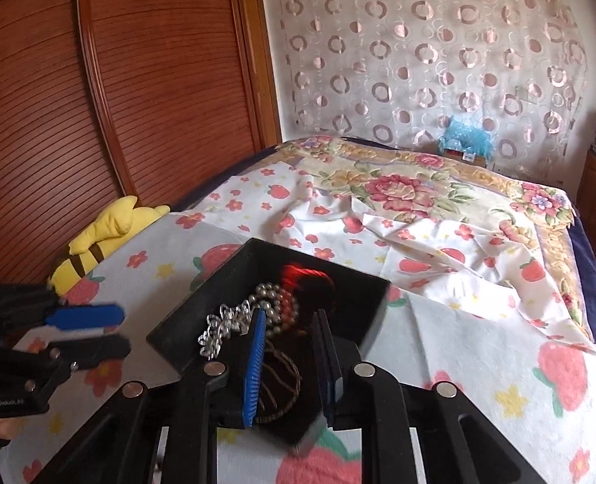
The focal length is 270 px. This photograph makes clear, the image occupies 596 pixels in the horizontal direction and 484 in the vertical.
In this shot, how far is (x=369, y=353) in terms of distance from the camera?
0.644 ft

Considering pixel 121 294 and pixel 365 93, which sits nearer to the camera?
pixel 121 294

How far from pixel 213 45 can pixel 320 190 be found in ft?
2.522

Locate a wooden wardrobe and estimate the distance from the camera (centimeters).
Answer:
(114, 88), 60.5 centimeters

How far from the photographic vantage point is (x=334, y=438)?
0.146m

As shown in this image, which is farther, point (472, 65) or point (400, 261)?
point (472, 65)

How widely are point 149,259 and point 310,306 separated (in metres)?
0.234

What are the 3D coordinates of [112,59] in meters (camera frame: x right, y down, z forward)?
(-0.576, -0.586, 0.550)

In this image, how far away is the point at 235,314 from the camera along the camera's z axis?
8.59 inches

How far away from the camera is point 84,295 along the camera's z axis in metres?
0.280

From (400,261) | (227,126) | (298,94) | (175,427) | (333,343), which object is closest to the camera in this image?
(175,427)

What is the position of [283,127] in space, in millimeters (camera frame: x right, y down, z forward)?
(-121, -1011, 2223)

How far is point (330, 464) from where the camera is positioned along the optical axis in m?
0.131

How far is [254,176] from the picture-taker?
997mm

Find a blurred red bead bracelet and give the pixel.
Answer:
(302,273)

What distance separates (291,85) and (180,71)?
1.373m

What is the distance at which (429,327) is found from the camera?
0.676 feet

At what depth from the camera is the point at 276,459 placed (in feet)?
0.449

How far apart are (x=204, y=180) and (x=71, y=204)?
563 mm
